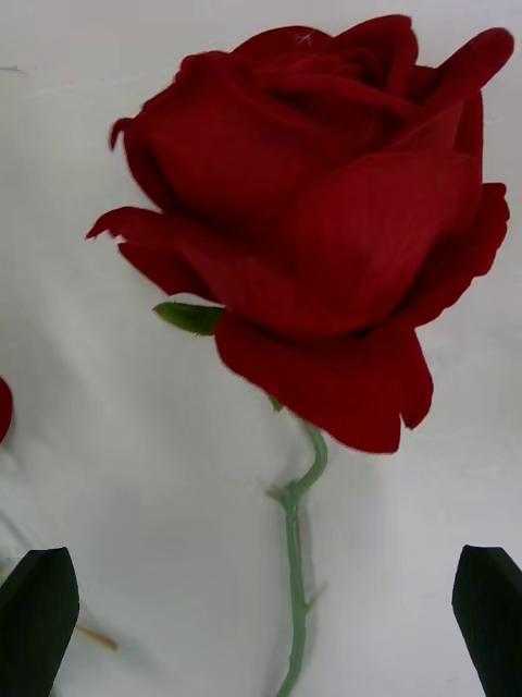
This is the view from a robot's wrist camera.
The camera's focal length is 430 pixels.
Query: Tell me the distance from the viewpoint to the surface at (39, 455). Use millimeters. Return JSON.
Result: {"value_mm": 175}
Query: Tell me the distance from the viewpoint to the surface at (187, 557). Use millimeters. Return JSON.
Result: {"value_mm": 190}
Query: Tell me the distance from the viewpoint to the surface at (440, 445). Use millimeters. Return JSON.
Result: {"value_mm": 156}
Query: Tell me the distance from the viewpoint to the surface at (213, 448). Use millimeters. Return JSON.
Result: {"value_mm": 165}
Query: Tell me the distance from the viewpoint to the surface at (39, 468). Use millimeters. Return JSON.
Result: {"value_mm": 178}
